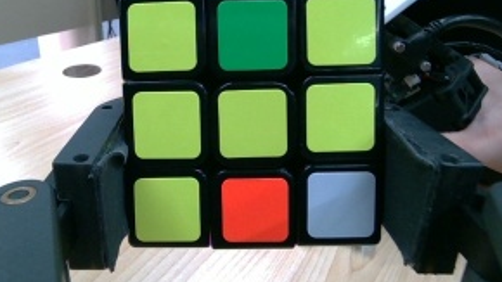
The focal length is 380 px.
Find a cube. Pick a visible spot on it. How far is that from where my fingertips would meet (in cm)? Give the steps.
Where the fingertips would meet: pixel (240, 123), depth: about 11.2 cm
Cube: pixel (253, 118), depth: about 8.6 cm
Ahead = object depth - fingertip depth = 8.6 - 11.2 = -2.6 cm
Right of the fingertips: about 0.1 cm
Down from the fingertips: about -0.2 cm
Total distance = sqrt(ahead^2 + right^2 + down^2) = sqrt((-2.6)^2 + 0.1^2 + (-0.2)^2) = 2.6 cm
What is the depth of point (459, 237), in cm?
7.1
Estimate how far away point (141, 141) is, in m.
0.088
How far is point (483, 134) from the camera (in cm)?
21.7
